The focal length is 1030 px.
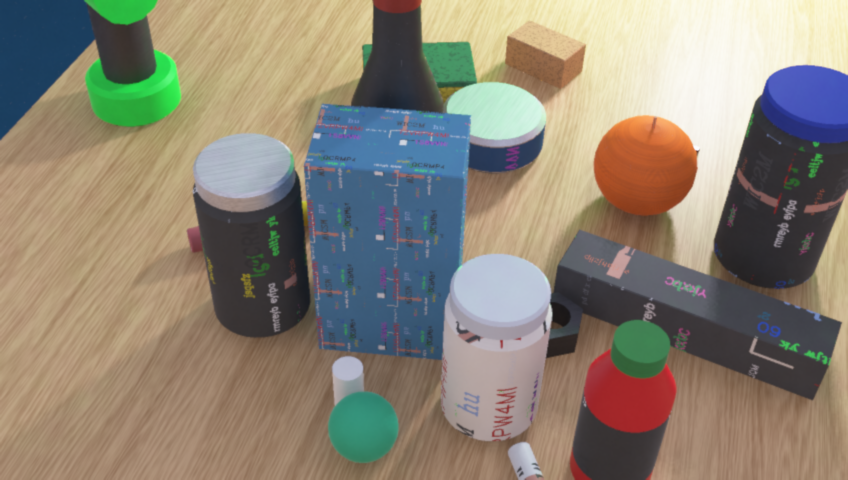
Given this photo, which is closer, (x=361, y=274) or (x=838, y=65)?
(x=361, y=274)

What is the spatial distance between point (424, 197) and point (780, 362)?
0.860 ft

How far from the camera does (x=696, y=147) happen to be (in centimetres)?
84.8

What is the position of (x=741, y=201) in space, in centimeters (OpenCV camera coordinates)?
(21.9, -2.7, 70.8)

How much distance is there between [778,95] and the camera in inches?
25.95

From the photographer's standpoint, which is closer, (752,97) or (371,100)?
(371,100)

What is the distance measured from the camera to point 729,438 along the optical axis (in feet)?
2.125

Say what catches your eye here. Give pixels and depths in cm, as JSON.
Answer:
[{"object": "box", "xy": [545, 54], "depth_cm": 90.4}]

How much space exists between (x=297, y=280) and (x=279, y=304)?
20 mm

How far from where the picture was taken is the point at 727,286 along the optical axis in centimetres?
69.1

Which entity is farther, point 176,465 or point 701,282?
point 701,282

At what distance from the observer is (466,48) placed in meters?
0.899

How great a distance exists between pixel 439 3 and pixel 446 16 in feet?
0.081

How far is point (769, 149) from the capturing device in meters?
0.666

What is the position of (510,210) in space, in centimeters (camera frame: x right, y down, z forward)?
(6.7, -2.3, 79.8)

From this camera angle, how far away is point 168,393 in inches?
26.20

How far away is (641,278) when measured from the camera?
69.5 centimetres

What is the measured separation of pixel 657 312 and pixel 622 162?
0.412 feet
